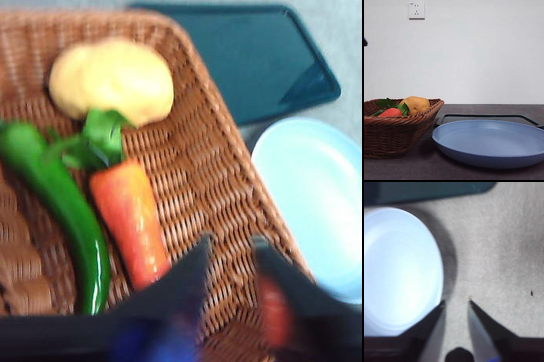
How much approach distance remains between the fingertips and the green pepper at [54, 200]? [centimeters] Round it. 10
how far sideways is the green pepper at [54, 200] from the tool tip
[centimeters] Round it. 11 to the left
